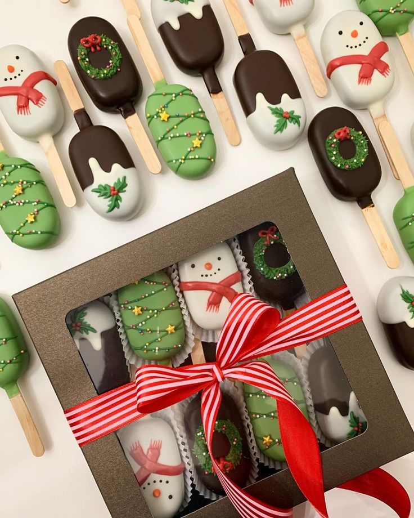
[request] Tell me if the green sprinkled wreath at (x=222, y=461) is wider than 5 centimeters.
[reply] no
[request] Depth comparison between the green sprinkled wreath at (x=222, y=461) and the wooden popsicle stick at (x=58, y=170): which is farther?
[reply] wooden popsicle stick
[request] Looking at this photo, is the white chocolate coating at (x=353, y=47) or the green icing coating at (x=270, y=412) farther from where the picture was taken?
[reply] white chocolate coating
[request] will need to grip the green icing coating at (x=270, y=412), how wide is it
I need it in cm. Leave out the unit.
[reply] 3.8
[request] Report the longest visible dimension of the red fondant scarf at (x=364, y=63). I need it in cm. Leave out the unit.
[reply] 4.2
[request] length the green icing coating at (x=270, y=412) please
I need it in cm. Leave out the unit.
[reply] 5.7
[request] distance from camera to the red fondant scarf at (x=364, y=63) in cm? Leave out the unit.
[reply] 52.6
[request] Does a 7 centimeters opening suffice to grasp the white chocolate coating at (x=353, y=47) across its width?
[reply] yes
